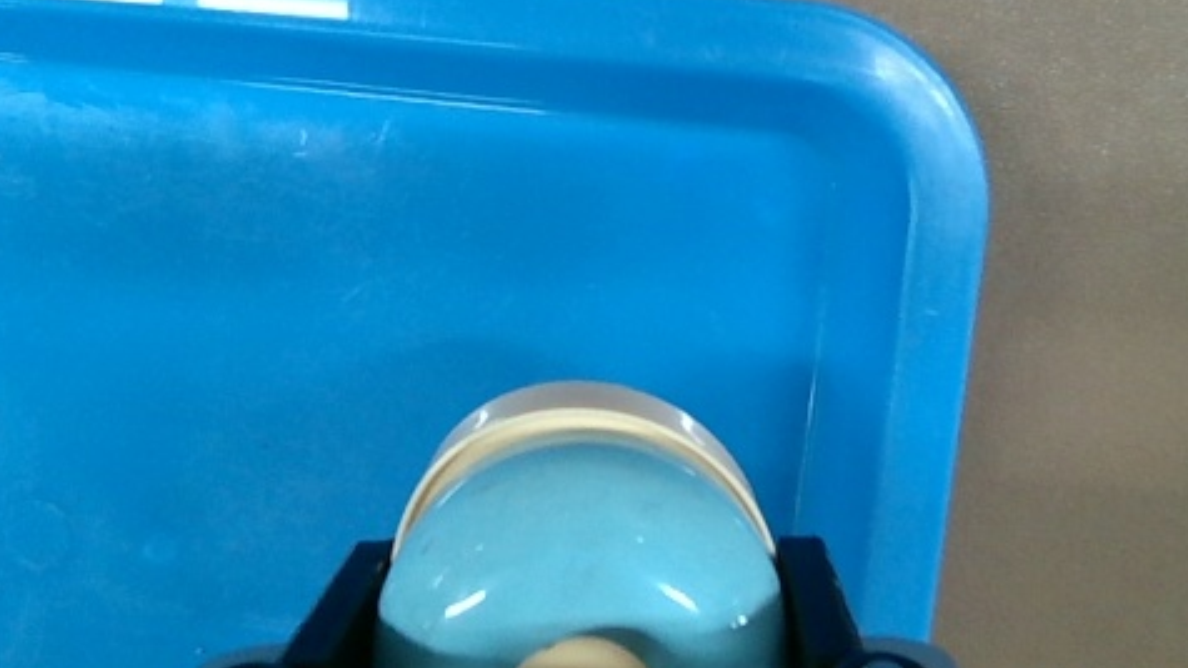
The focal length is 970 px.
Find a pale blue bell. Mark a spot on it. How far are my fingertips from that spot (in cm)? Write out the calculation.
Where the fingertips would meet: at (587, 579), depth ≈ 16.4 cm
Pale blue bell: at (583, 551), depth ≈ 12.1 cm
Forward = object depth - fingertip depth = 12.1 - 16.4 = -4.3 cm
Right of the fingertips ≈ 0.2 cm
Down from the fingertips ≈ -1.9 cm
Total distance = √(forward² + right² + down²) = √((-4.3)² + 0.2² + (-1.9)²) = 4.7 cm
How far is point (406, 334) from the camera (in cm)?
20.8
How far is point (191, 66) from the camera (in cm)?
20.1
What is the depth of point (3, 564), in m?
0.22
